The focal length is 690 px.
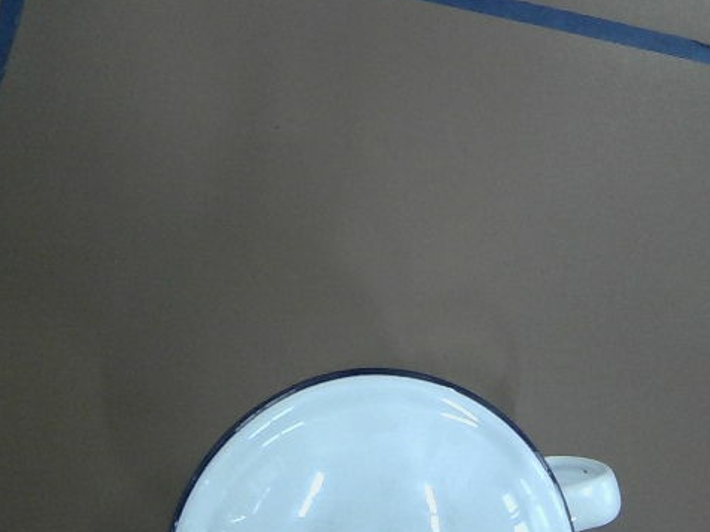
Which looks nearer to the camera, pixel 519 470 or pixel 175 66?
pixel 519 470

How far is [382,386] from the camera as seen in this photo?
0.19 metres

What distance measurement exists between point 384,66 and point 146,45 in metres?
0.10

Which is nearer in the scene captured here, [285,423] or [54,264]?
[285,423]

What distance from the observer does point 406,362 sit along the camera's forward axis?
28.9 centimetres

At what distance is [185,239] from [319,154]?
0.218ft

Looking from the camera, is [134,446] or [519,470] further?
[134,446]

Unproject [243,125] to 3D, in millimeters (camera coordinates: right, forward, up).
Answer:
(-47, 296, 60)

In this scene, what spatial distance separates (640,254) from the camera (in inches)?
11.71

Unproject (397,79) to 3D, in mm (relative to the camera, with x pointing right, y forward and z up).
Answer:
(18, 300, 81)

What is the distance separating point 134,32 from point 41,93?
0.05m

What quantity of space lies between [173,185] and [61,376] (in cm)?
8.9

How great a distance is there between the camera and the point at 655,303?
11.65 inches

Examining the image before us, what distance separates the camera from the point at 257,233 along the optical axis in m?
0.29

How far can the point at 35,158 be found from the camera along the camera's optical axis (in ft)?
0.95

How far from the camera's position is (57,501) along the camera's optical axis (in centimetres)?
27.9

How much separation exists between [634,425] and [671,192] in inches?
4.03

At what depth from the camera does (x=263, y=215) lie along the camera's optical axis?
0.29 meters

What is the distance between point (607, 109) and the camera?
30.2 centimetres

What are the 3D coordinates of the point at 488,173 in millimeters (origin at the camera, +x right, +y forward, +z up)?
(58, 298, 40)
